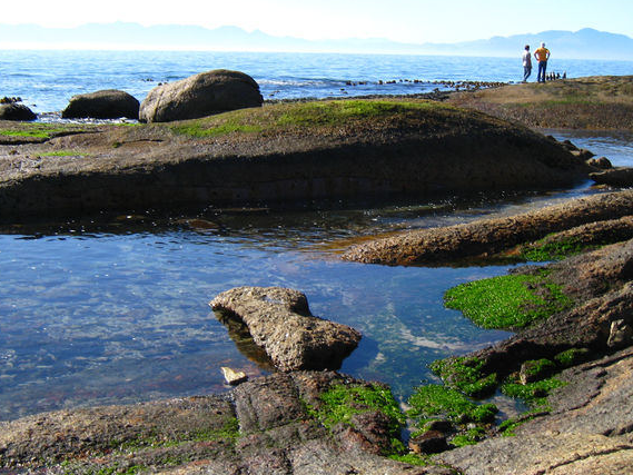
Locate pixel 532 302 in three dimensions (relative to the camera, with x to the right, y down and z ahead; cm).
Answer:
(233, 69, 799)

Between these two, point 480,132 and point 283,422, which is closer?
point 283,422

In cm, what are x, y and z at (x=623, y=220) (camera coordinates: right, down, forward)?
(432, -23, 1028)

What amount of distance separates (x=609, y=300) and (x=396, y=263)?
312cm

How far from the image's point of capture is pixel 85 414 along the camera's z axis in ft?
18.4

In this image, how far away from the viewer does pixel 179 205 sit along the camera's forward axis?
41.6 ft

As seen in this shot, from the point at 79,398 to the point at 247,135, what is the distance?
842cm

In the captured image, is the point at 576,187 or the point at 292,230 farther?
the point at 576,187

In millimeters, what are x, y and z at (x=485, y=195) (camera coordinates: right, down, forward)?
(3132, -783, 13624)

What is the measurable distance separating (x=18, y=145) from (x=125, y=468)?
1127 cm

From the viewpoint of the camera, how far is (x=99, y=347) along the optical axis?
7.20 meters

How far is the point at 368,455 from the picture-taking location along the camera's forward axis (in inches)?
197

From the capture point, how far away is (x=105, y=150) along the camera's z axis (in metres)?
13.9

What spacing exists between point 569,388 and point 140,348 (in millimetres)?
3864

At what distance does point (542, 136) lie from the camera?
1552 centimetres

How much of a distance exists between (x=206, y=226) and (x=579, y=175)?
7.81 meters

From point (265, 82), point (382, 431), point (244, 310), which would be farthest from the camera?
point (265, 82)

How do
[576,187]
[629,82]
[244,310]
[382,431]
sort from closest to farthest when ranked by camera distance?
[382,431] < [244,310] < [576,187] < [629,82]

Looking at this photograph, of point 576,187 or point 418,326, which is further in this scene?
point 576,187

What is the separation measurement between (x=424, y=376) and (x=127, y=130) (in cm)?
1039

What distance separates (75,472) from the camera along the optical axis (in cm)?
490

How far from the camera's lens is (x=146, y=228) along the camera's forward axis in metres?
11.5

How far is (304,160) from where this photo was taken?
13.3 m
